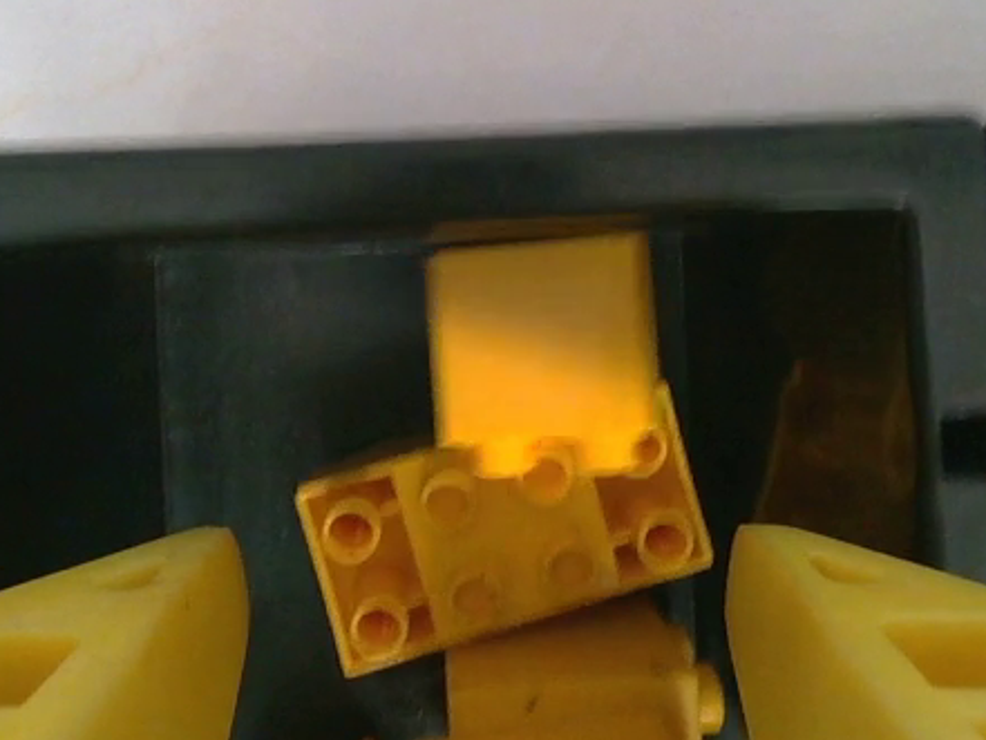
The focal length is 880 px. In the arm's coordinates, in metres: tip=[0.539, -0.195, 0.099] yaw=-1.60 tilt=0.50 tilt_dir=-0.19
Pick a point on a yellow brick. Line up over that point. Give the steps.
Yellow brick: at (504, 544)
Spot straight below the gripper: (462, 489)
Error right in the image ≈ 0.006 m
Error up in the image ≈ -0.008 m
Image right, in the arm's axes = (cos(yaw), sin(yaw)) = (cos(-1.60), sin(-1.60)) = (-0.029, -1.000)
Image up, in the arm's axes = (-sin(yaw), cos(yaw)) = (1.000, -0.029)
Move = error right × image right + error up × image up = 0.006 × (-0.029, -1.000) + (-0.008) × (1.000, -0.029) = (-0.008, -0.006) m
Target = tip + move = (0.539, -0.195) + (-0.008, -0.006) = (0.531, -0.201) m
Distance to move = √((-0.008)² + (-0.006)²) = 0.010 m
Lined up already (within 0.02 m)? 0.010 < 0.02, so yes
